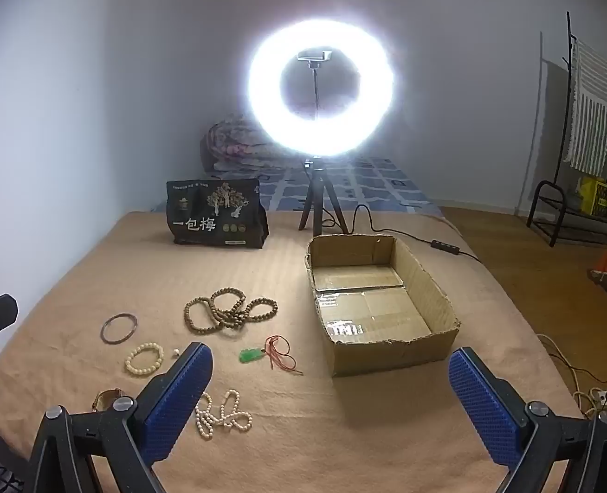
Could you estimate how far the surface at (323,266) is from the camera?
0.530 meters
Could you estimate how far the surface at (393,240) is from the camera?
0.519 meters
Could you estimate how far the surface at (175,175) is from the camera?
1.091 meters
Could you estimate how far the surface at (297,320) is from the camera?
0.412 meters
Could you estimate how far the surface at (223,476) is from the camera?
0.204 meters
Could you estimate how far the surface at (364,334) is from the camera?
0.374 meters
